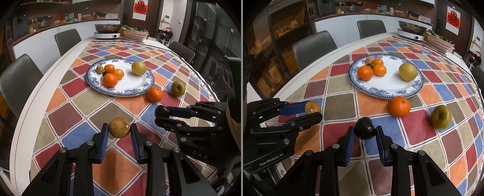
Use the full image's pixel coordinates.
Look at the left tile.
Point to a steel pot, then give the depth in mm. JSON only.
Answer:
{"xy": [106, 28], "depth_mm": 589}

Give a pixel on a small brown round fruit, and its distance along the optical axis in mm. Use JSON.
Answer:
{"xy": [119, 127], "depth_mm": 102}

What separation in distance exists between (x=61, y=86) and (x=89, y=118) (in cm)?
15.4

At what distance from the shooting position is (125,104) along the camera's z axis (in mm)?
217

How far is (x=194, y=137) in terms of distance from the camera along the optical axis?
2.94 inches

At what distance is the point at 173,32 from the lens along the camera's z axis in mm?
1395

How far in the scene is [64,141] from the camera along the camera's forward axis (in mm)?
144

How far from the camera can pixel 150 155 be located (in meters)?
0.060

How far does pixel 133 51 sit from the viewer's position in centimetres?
47.3

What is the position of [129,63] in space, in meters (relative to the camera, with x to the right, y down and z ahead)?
(0.041, -0.154, 0.341)

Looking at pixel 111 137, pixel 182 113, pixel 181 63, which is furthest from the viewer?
pixel 181 63

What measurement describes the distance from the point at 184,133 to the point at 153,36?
2575mm

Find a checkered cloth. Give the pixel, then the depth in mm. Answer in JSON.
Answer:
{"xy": [72, 114], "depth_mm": 185}

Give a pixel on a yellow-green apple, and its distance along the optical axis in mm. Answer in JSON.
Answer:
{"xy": [138, 67], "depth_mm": 266}

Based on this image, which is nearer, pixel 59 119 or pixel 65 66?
pixel 59 119

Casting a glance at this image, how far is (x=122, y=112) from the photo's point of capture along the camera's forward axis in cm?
20.1

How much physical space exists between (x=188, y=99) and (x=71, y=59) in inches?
20.35

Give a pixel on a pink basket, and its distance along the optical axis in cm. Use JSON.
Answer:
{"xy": [135, 35], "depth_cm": 61.8}

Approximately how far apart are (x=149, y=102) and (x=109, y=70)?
157 millimetres

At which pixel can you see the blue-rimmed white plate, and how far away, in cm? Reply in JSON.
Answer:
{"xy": [135, 85], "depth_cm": 26.0}

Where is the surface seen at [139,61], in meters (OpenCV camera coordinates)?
(0.064, -0.130, 0.271)

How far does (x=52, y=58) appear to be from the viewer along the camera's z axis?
824 millimetres

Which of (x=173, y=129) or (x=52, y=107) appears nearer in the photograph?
(x=173, y=129)
